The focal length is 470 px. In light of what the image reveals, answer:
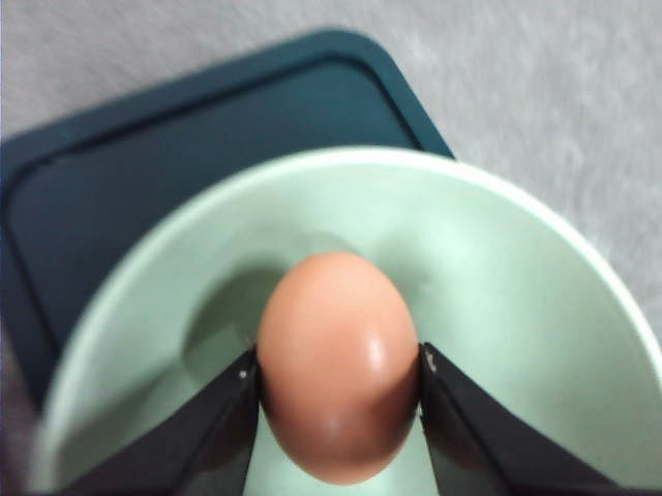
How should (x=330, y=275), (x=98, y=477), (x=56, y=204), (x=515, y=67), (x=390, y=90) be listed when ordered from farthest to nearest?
(x=515, y=67) → (x=390, y=90) → (x=56, y=204) → (x=330, y=275) → (x=98, y=477)

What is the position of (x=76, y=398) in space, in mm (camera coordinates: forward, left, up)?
(97, 55, -31)

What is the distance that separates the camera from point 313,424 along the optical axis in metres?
0.108

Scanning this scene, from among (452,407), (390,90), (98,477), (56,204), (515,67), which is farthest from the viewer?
(515,67)

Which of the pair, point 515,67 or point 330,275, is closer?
point 330,275

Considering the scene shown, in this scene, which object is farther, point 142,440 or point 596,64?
point 596,64

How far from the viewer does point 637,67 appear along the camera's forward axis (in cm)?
22.6

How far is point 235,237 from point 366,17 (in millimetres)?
140

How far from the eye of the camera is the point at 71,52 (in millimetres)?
186

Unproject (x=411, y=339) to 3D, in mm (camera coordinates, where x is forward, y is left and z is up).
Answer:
(120, -17, -24)

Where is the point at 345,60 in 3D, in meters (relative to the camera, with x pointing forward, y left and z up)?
(0.196, -0.001, 0.078)

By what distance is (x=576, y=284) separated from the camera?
0.406 ft

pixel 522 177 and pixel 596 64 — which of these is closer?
pixel 522 177

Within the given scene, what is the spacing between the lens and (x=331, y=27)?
0.678 ft

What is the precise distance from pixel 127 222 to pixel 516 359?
137 millimetres

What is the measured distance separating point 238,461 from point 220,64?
0.147 meters

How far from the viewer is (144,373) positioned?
11.3cm

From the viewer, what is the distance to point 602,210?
0.198 m

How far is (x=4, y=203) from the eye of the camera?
0.160 metres

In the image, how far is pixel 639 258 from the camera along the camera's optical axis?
19.3 cm

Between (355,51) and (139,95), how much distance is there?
87 mm

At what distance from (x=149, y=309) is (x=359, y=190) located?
6.1cm

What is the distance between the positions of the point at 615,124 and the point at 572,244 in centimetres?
12.6
